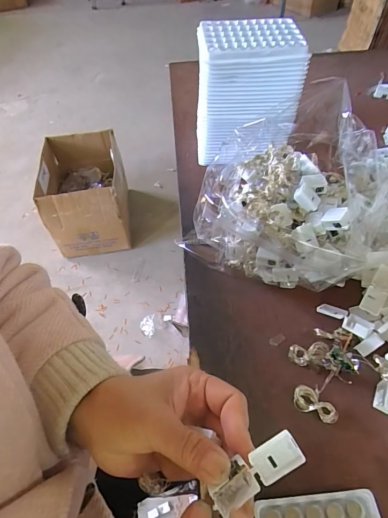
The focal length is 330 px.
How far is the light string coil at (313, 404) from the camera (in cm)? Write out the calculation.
Edge pixels: (293, 393), (338, 415)
Actual size ≈ 4.6 cm
Apparent size = sqrt((338 - 293)^2 + (415 - 393)^2) = 50 px
Depth = focal length * actual size / apparent size = 330 * 4.6 / 50 = 30.4 cm
